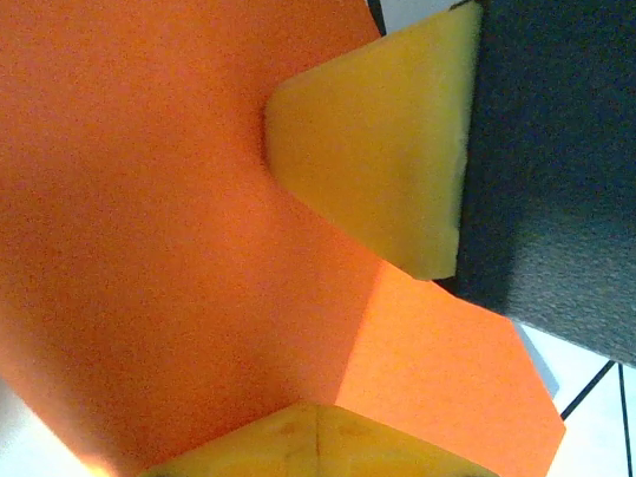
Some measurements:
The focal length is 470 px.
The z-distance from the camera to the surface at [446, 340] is 118 millimetres.
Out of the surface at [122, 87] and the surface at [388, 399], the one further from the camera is the surface at [388, 399].
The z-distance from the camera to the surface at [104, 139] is 67 millimetres.
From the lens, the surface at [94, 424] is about 67 millimetres away.
